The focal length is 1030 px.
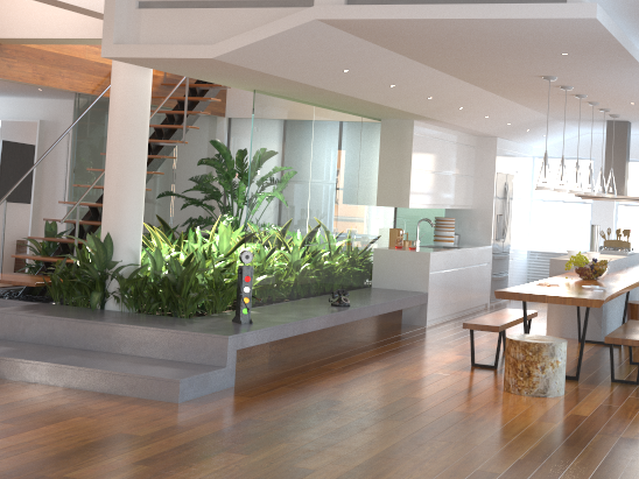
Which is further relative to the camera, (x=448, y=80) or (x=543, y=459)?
(x=448, y=80)

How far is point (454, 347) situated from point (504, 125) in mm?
3848

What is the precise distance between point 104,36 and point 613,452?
171 inches

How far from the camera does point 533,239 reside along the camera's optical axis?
16.1m

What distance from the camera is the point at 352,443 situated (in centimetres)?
602

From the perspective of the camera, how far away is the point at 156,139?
36.2ft

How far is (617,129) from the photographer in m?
12.8

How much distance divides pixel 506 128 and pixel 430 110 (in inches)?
109

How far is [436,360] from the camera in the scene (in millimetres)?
9076

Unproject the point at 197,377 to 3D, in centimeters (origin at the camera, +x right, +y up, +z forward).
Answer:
(-81, -91, 711)

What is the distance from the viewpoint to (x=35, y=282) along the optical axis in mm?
8901

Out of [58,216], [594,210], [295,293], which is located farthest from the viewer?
[594,210]

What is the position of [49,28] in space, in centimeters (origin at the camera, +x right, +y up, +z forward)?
(-226, 177, 883)

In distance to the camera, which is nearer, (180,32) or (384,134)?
(180,32)

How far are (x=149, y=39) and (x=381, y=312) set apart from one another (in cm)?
400

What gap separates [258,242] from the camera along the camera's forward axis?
9.19 metres

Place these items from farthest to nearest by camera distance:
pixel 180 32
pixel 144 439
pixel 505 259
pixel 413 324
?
pixel 505 259 > pixel 413 324 > pixel 180 32 > pixel 144 439

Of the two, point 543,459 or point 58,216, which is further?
point 58,216

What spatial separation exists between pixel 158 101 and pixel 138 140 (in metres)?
3.21

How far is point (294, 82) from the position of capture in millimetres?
8092

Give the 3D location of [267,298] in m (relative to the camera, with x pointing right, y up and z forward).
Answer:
(-0.46, -0.53, 9.43)

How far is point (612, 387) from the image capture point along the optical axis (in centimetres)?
812

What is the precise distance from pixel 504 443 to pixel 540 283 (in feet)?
10.3
